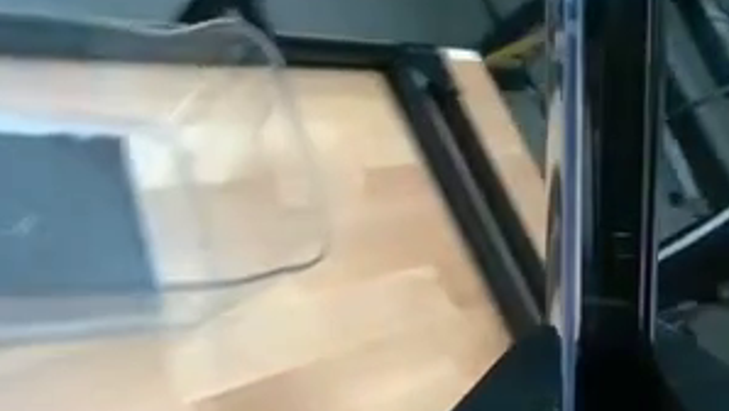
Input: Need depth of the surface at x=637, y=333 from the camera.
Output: About 8.4 centimetres.
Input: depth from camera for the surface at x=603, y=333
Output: It's roughly 8.5 centimetres from the lens.
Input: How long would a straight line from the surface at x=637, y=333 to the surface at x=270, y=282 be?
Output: Estimated: 50.3 centimetres.
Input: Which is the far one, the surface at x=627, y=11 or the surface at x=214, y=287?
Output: The surface at x=214, y=287 is the more distant one.
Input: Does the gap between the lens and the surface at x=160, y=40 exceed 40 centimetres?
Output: Yes
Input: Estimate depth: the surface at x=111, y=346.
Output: 47.9 centimetres.
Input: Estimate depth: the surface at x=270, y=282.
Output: Roughly 57.7 centimetres from the viewpoint.
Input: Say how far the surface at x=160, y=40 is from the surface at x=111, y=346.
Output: Approximately 23.7 centimetres.
